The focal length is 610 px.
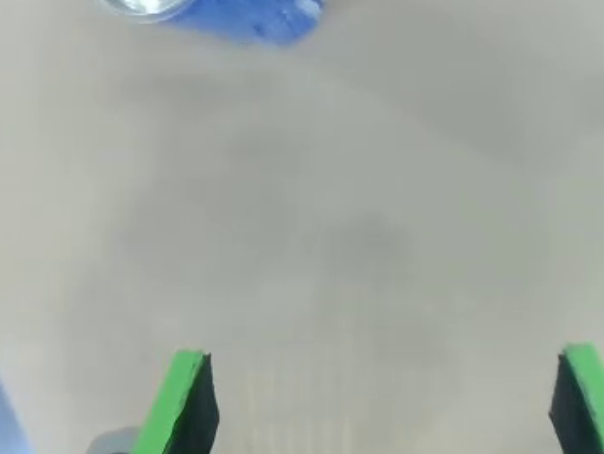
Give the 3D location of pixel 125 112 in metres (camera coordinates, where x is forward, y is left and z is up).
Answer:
(0.338, 0.102, 0.065)

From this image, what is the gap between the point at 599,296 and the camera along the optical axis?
0.936ft

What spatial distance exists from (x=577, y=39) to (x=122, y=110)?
24.9cm

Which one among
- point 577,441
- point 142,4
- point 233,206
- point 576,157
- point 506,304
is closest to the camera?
point 577,441

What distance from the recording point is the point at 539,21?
0.27m

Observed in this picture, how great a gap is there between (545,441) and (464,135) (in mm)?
176

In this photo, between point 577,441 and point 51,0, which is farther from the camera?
point 51,0

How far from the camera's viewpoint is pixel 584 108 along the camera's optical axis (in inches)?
10.60

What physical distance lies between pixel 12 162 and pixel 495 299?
306 millimetres

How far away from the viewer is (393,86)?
293mm

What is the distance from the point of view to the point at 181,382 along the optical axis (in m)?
0.12

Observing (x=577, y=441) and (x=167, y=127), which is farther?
(x=167, y=127)

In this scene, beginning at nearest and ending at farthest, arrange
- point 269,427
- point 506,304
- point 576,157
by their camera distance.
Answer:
point 576,157, point 506,304, point 269,427

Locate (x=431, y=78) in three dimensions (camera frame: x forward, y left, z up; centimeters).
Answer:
(28.8, -6.3, 7.2)

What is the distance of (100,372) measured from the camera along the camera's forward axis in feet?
1.25

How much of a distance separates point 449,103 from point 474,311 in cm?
10.7

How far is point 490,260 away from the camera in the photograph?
0.30 metres

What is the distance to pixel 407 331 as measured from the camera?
0.32m

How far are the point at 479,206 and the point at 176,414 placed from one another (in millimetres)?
218

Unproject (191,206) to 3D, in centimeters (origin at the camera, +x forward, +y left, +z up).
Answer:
(33.8, 6.2, 1.1)

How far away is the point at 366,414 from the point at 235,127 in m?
0.17

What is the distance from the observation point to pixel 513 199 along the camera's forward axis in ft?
0.95

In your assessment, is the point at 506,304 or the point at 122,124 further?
the point at 122,124
